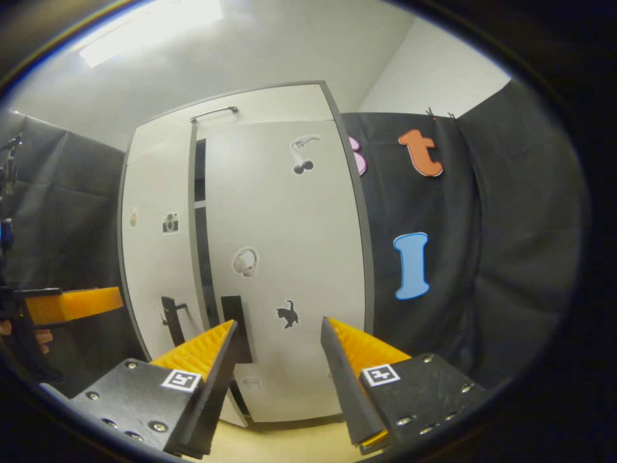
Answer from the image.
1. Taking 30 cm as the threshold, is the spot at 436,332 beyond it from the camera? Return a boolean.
true
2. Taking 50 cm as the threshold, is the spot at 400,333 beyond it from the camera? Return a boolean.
true
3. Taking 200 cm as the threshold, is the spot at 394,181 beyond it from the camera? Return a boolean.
false
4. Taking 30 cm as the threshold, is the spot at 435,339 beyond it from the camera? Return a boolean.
true
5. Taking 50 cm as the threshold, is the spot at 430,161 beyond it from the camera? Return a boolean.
true
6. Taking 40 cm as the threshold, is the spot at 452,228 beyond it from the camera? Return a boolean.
true
